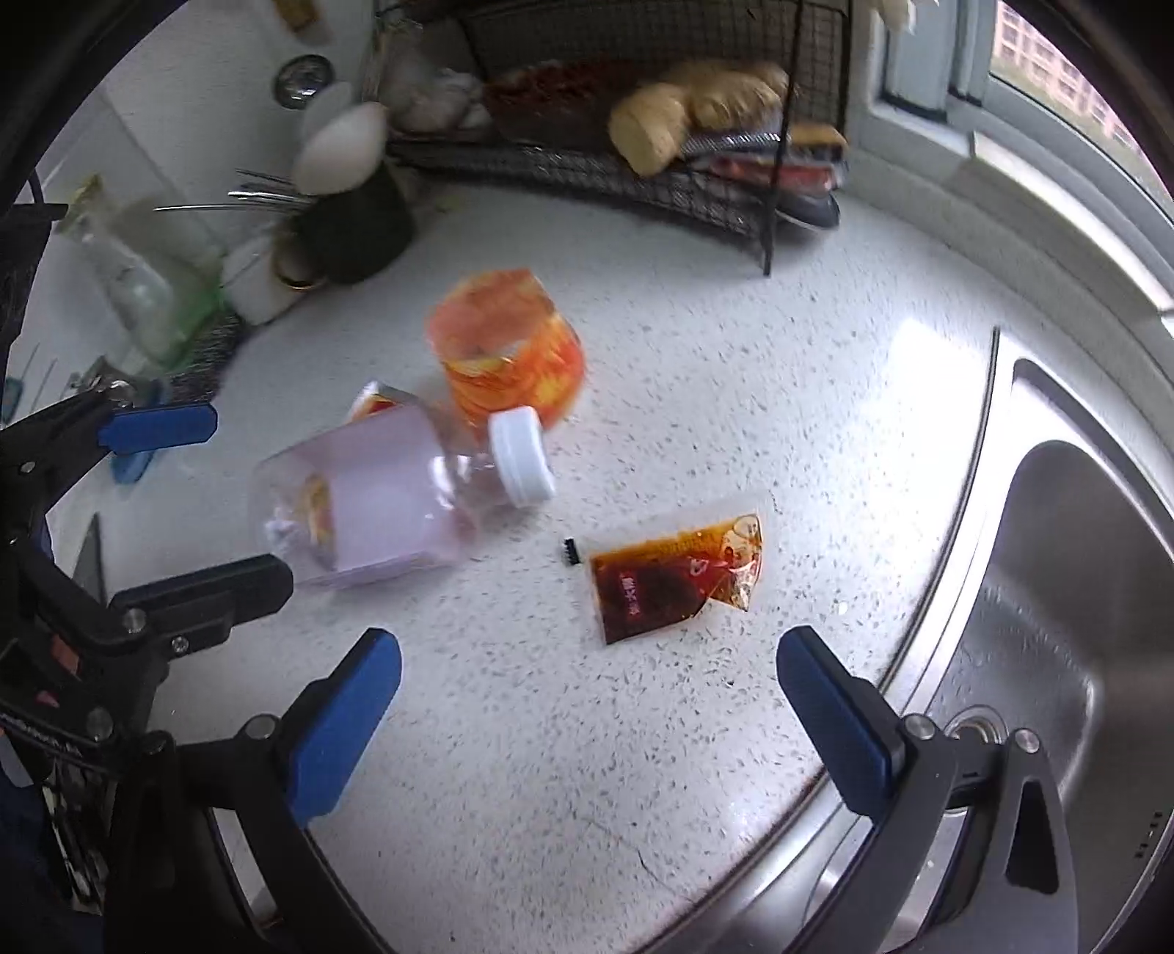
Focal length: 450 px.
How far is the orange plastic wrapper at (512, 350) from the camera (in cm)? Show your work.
True span ≈ 5.4 cm
Edge pixels: (447, 378), (570, 327)
Span in pixels = sqrt((570 - 447)^2 + (378 - 327)^2) = 133 px
Distance = focal length * true span / span in pixels = 450 * 5.4 / 133 = 18.3 cm
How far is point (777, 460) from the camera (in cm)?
17.9
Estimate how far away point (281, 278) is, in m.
0.261
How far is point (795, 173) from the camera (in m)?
0.167
